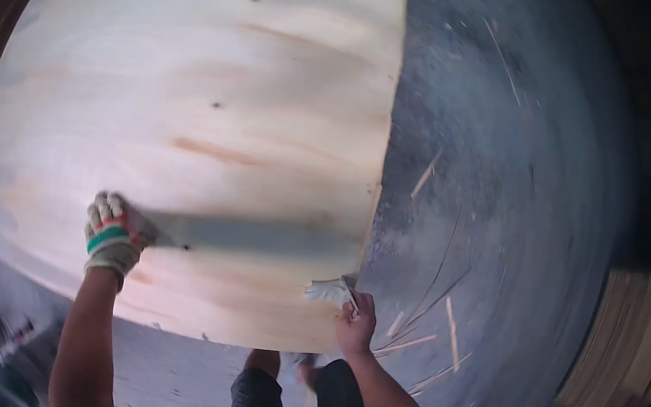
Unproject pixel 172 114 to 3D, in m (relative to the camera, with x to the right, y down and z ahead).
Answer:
(-0.297, -0.177, 0.440)

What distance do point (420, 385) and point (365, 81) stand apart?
184.1 cm

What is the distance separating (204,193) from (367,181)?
0.342 meters

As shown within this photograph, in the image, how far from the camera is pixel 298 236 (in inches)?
21.33

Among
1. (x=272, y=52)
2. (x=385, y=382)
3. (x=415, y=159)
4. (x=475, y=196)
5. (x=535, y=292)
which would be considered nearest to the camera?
(x=385, y=382)

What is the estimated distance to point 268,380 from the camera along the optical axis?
0.599m

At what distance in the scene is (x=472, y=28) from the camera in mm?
1367

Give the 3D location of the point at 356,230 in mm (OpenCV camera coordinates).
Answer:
(69, 59, 582)

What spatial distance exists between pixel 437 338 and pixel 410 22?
188.3cm

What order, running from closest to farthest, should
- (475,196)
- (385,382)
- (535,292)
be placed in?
(385,382), (475,196), (535,292)

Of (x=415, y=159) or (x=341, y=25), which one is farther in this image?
(x=415, y=159)

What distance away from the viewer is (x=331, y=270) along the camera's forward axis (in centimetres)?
56.7

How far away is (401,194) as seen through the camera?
122.4 centimetres

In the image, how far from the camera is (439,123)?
1.277 metres

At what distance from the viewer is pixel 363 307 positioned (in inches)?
19.58

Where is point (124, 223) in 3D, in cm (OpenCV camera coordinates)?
(-38.0, 3.7, 39.7)

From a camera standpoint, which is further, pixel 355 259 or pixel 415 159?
pixel 415 159

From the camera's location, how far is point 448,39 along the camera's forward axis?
1.318 m

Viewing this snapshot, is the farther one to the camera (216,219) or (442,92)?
(442,92)

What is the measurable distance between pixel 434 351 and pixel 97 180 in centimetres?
181.4

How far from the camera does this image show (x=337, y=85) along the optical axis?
54.1 cm

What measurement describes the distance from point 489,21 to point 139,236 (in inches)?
99.01

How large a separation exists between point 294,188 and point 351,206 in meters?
0.128
